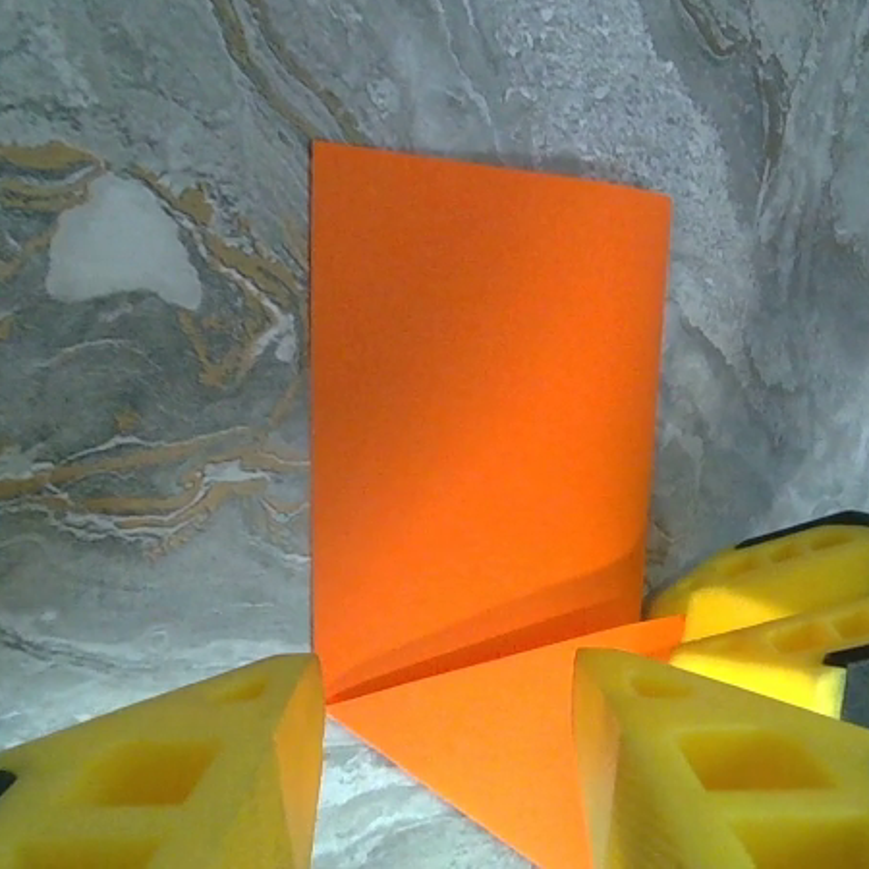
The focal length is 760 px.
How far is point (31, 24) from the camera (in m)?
0.094
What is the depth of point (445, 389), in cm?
14.8
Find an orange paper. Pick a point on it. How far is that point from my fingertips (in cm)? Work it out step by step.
Where the fingertips would meet: at (443, 691), depth ~ 9.3 cm
Orange paper: at (489, 298), depth ~ 15.4 cm
Ahead = object depth - fingertip depth = 15.4 - 9.3 = 6.1 cm
Right of the fingertips ~ 1.0 cm
Down from the fingertips ~ -5.7 cm
Straight-line distance = sqrt(ahead**2 + right**2 + down**2) = sqrt(6.1**2 + 1.0**2 + (-5.7)**2) = 8.4 cm
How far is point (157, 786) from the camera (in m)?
0.073
